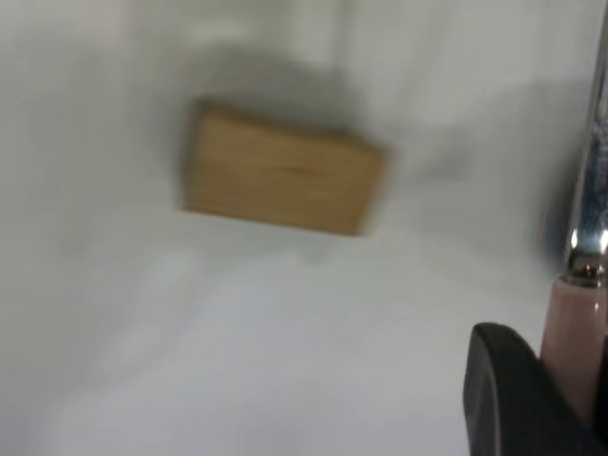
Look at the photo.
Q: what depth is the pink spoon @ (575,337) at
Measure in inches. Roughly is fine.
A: 4 in
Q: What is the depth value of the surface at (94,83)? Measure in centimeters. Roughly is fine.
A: 19 cm
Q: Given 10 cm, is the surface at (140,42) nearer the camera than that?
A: No
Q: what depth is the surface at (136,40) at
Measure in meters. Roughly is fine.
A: 0.18 m
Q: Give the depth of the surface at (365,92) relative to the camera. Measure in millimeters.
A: 207 mm
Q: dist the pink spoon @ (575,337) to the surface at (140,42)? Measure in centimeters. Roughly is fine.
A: 15 cm
